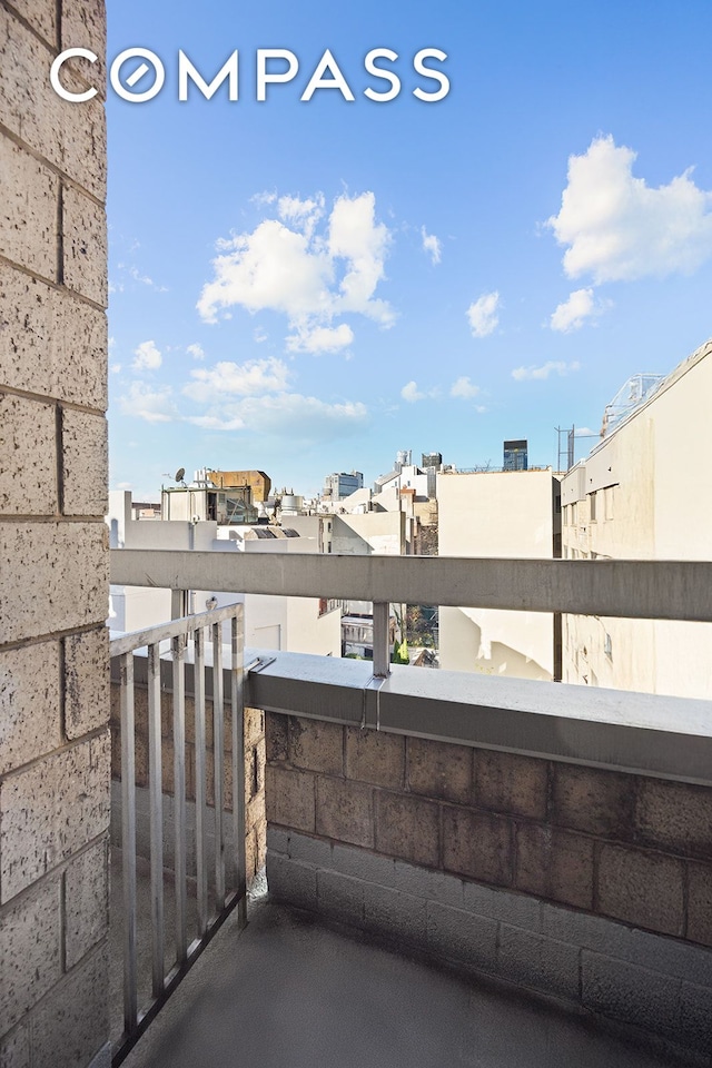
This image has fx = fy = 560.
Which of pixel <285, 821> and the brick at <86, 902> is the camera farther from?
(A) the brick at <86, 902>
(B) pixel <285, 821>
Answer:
B
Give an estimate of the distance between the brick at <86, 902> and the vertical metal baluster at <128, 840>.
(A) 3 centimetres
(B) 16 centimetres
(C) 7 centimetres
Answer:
B
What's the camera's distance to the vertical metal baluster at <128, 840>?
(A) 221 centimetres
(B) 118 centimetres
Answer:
B
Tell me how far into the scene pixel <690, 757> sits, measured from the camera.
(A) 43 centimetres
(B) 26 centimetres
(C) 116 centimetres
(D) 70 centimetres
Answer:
C
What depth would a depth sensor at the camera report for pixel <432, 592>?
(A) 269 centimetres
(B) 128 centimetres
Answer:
B
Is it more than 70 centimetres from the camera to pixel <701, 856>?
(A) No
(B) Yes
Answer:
B
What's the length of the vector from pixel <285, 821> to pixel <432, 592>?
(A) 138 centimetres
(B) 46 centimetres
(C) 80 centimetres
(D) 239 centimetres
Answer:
C
